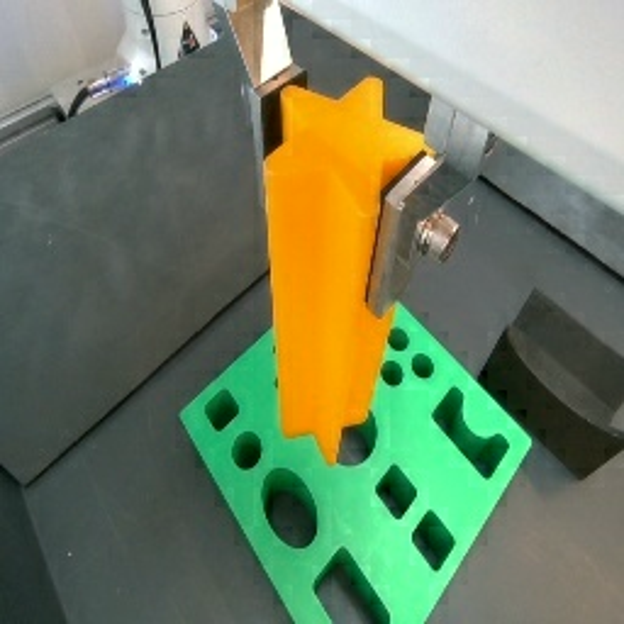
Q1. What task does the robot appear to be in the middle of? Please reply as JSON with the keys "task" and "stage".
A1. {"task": "fitting a held piece into a board with shaped holes", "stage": "piece gripped above the board, not yet inserted"}

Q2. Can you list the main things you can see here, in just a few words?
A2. Orange star-shaped prism, metal gripper jaws, green board with holes, dark curved block, dark panels

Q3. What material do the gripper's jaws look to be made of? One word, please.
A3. Metal

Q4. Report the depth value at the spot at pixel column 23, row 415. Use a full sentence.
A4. From the viewpoint of this photo, the spot at pixel column 23, row 415 is 356mm away.

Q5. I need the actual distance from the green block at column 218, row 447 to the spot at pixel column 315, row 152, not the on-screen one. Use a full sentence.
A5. The real-world distance between the green block at column 218, row 447 and the spot at pixel column 315, row 152 is approximately 263mm.

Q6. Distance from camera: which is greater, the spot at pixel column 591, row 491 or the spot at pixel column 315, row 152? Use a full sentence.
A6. Between the spot at pixel column 591, row 491 and the spot at pixel column 315, row 152, the one lying at greater depth is the spot at pixel column 591, row 491.

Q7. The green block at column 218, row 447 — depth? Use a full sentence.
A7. The green block at column 218, row 447 sits 337mm from the camera.

